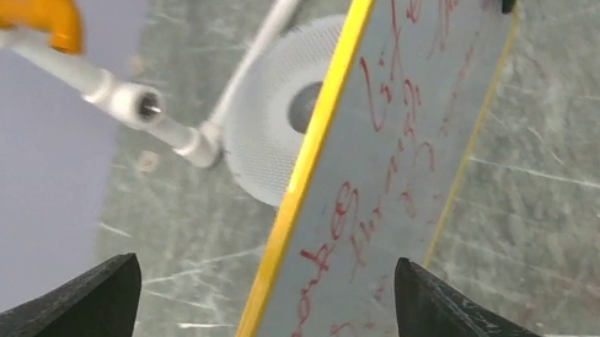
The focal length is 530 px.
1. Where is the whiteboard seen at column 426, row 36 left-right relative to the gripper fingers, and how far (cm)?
6.7 to the right
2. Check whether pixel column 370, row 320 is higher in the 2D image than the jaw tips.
no
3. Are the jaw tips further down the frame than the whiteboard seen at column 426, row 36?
yes
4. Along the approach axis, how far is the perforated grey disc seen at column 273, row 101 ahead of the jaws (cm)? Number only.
32.9
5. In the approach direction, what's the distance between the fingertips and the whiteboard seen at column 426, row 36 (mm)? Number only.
132
